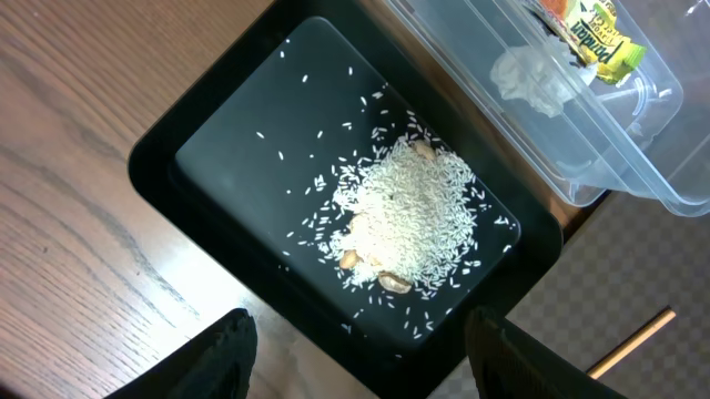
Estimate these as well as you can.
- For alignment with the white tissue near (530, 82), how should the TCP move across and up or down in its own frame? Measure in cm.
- Go 11.6 cm right and 3.7 cm up.
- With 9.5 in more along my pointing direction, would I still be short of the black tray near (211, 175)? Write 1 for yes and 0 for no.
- 0
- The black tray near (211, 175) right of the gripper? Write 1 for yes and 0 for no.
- 0
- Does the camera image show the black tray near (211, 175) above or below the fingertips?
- The black tray near (211, 175) appears above the fingertips in the camera image.
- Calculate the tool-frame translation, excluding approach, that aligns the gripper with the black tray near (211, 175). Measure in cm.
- Go 11.0 cm left and 3.0 cm down.
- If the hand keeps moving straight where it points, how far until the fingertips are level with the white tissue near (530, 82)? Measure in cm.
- 17.8 cm forward.
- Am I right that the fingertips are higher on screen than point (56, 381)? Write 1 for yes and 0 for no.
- 1.
